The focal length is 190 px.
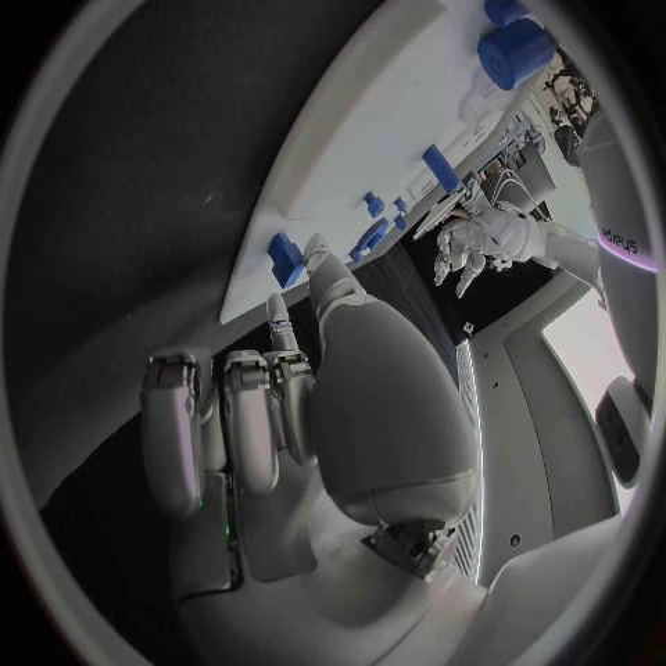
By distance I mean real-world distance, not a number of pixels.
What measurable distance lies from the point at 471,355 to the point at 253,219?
304.3 centimetres

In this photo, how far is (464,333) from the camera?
2.538 m

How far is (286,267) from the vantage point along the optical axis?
12.8 centimetres

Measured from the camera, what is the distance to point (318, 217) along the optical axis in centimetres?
12.2

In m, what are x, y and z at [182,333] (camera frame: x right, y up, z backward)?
(-0.132, -0.001, -0.138)

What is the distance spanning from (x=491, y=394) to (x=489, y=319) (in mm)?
1210

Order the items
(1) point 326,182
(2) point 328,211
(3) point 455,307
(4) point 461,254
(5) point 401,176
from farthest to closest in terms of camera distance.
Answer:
(3) point 455,307
(4) point 461,254
(5) point 401,176
(2) point 328,211
(1) point 326,182

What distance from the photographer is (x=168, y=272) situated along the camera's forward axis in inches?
3.23

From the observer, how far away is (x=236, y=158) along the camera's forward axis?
66mm

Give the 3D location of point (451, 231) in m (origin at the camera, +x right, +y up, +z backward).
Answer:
(0.280, 0.184, -0.344)

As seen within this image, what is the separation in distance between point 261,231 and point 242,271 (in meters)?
0.035

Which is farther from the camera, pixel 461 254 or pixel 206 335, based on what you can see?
pixel 461 254

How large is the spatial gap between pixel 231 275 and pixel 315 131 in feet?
0.360

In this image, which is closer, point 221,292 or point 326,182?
point 326,182

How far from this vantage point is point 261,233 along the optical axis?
11.7 cm

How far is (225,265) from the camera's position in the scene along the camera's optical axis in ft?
0.402

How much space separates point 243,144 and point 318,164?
36 mm

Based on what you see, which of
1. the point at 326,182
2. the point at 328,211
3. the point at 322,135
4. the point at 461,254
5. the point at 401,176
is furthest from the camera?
the point at 461,254

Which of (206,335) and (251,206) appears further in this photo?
(206,335)

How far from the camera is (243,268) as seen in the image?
13.3 cm

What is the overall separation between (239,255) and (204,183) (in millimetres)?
61

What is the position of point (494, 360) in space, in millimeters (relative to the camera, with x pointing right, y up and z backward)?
(2081, -279, -1766)

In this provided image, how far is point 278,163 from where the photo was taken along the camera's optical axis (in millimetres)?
81
